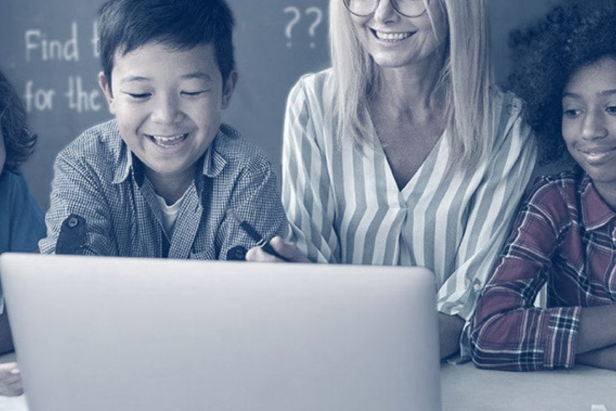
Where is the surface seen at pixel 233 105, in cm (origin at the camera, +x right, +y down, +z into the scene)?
(-21, -29, 258)

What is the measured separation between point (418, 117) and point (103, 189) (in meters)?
0.58

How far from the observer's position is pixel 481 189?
1.56 metres

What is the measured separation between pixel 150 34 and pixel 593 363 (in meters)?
0.89

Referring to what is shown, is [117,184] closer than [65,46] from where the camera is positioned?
Yes

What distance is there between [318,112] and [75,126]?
137 cm

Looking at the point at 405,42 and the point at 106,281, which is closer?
the point at 106,281

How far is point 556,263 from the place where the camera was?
153cm

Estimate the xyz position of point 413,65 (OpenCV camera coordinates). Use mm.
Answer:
(191, -254, 1611)

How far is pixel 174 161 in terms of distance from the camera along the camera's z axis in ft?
5.07

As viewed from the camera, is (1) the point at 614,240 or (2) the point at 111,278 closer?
(2) the point at 111,278

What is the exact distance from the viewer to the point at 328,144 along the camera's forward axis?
1636mm

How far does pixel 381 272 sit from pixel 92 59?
222 centimetres

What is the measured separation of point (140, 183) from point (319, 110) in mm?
347

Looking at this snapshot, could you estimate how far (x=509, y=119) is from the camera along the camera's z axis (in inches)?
63.7

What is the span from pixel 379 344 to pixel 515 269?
2.45 ft

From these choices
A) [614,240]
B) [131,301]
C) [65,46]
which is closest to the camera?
[131,301]

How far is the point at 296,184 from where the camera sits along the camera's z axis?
1650 mm

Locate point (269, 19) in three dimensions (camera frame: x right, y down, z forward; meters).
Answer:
(-0.11, -0.52, 2.51)

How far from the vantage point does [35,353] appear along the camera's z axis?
2.80 feet

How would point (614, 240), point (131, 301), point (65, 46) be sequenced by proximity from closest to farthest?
point (131, 301)
point (614, 240)
point (65, 46)

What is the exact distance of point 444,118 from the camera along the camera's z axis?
1.64m

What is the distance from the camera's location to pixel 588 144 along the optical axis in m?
1.44
